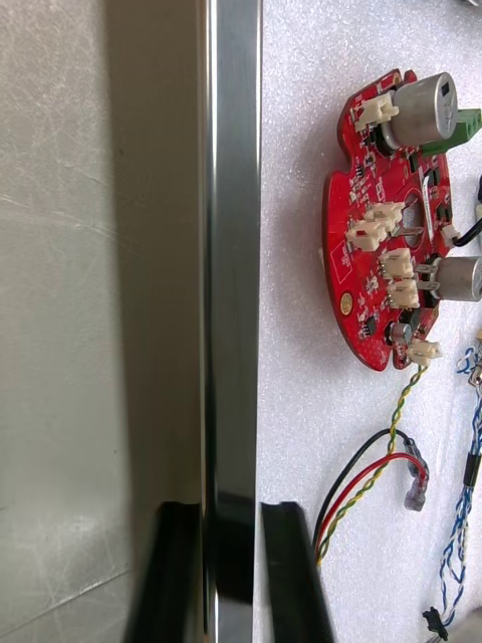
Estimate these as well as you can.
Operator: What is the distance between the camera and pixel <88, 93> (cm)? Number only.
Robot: 8.2
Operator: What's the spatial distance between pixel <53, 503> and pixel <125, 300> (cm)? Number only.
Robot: 5.2
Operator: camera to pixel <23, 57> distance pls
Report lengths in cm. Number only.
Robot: 7.3
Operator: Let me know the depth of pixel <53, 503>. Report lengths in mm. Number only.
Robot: 94
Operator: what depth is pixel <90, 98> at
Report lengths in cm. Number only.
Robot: 8.3
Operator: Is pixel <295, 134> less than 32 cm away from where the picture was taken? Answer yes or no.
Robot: Yes
